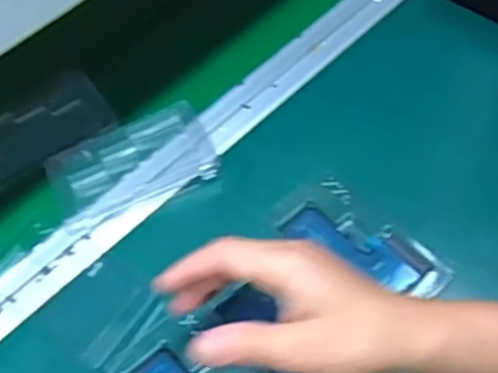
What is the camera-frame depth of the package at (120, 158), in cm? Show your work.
Opposite edges: (57, 197), (207, 135)
Physical size across the line of sight ≈ 13.1 cm
Apparent size = √((207 − 57)² + (197 − 135)²) = 162 px
Focal length ≈ 650 px
Depth = focal length × physical size ÷ apparent size = 650 × 13.1 ÷ 162 = 52.6 cm
